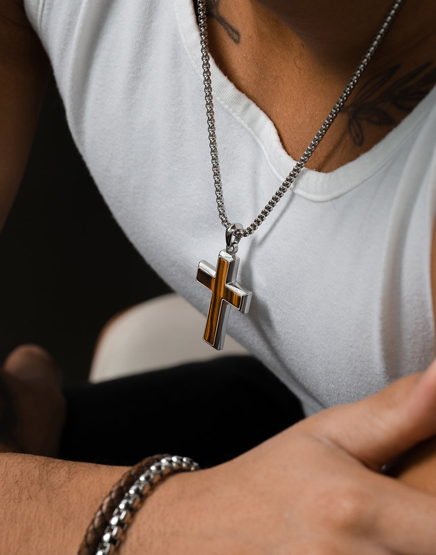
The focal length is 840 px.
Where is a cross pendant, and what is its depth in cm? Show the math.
Pixel: (222, 295)
Edges: (218, 350), (224, 250)
Size in pixels = √((224 − 218)² + (350 − 250)²) = 100 px
Actual size ≈ 4.5 cm
Depth = focal length × actual size ÷ size in pixels = 840 × 4.5 ÷ 100 = 37.8 cm
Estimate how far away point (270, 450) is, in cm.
31.1
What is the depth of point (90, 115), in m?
0.429
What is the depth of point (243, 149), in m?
0.370
